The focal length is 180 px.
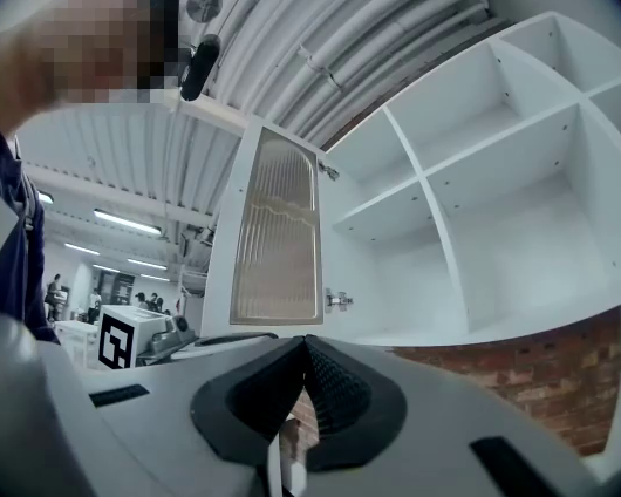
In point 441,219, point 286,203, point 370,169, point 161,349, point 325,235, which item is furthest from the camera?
point 370,169

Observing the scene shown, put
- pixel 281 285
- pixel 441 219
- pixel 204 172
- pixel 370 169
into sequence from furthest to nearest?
pixel 204 172, pixel 370 169, pixel 281 285, pixel 441 219

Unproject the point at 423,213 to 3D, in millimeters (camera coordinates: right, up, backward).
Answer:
(309, 93, -433)

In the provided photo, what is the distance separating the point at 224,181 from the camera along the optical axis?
6.565ft

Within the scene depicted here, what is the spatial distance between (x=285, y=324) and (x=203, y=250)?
11.841 feet

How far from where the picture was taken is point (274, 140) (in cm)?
48.2

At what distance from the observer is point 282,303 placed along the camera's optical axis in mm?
353

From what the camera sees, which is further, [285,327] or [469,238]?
[469,238]

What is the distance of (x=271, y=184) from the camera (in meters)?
0.424

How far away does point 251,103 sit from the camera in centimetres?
117.2

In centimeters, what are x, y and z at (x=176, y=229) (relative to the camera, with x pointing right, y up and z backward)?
(-263.4, 36.8, -297.5)

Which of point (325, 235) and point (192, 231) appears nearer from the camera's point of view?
point (325, 235)

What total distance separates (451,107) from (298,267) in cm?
69.4

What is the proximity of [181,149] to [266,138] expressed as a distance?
1.770 metres

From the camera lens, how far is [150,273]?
3.333 m

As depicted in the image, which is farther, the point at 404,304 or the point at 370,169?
the point at 370,169

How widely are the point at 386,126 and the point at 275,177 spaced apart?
1.361 ft

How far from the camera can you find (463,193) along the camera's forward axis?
34.2 cm

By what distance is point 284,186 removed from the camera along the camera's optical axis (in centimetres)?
44.7

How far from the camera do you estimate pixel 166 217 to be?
2311 millimetres

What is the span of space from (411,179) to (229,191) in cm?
39.6

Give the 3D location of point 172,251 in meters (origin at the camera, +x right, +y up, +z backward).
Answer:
(-3.161, -0.083, -3.466)

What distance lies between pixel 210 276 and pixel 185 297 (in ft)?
6.666
